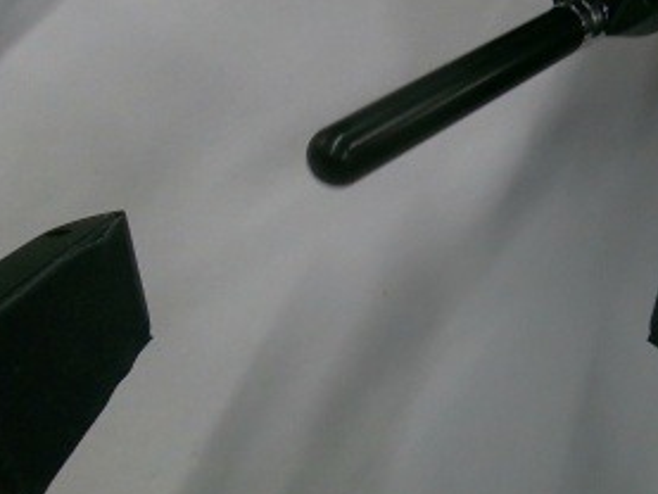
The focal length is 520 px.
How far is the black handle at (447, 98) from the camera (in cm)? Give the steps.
Actual span: about 1.0 cm
Opposite edges: (434, 73), (457, 117)
Apparent span = sqrt((457 - 434)^2 + (117 - 73)^2) = 50 px
Depth = focal length * actual span / apparent span = 520 * 1.0 / 50 = 10.4 cm
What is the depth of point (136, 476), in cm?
13.4
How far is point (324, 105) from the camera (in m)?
0.184
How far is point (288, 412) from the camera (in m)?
0.144
